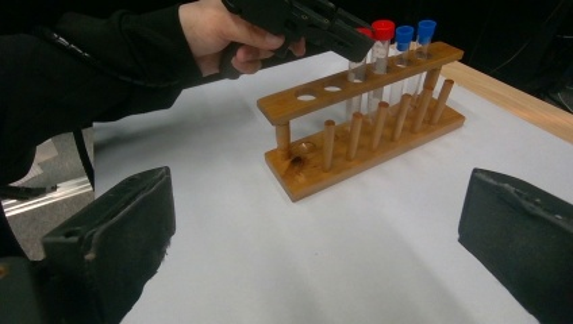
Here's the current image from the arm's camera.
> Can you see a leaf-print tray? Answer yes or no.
No
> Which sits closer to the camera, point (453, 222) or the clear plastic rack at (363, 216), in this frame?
This photo doesn't show any clear plastic rack.
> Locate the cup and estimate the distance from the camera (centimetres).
I can't tell, because I don't see any cup.
